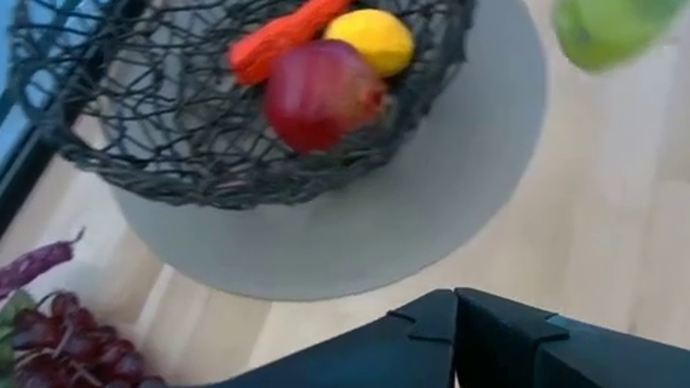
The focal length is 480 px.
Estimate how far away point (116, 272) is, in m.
0.374
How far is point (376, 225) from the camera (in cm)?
36.4
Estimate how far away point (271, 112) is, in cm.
33.0
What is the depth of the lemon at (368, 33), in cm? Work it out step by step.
Physical size ≈ 6.2 cm
Opposite edges: (341, 15), (409, 61)
Apparent size = √((409 − 341)² + (61 − 15)²) = 82 px
Distance = focal length × physical size / apparent size = 480 × 6.2 / 82 = 36.3 cm
